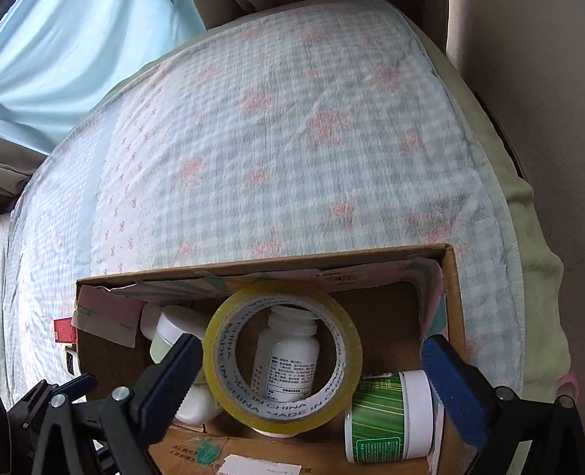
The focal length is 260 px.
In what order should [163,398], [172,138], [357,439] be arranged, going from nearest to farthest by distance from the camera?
[163,398] < [357,439] < [172,138]

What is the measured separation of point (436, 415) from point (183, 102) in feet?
1.452

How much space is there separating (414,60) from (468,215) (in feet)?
0.678

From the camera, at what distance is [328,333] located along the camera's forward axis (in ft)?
0.605

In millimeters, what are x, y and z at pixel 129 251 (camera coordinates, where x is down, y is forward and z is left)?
(13, 282, 202)

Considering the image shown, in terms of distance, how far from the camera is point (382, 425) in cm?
11.1

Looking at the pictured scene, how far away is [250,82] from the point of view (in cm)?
29.6

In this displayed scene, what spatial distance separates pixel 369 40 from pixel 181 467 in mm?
501

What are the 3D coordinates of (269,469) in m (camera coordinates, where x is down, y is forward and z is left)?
(0.165, 0.134, 0.020)

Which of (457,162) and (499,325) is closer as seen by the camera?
(499,325)

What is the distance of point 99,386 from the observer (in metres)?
0.173

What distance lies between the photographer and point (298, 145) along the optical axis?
0.817 feet

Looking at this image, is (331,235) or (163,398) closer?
(163,398)

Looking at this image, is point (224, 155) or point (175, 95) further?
point (175, 95)

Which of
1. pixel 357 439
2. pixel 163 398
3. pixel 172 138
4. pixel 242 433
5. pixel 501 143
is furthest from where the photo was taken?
pixel 172 138

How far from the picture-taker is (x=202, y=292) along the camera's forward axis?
0.187m

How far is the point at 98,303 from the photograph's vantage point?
19.7 cm

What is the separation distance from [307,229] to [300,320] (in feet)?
0.276

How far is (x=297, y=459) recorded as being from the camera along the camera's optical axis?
0.468ft

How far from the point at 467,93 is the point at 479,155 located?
11.3cm

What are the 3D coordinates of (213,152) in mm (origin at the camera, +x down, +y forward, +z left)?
(-97, 278, 89)

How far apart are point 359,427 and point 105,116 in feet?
2.121

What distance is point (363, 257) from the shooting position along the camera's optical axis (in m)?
0.113
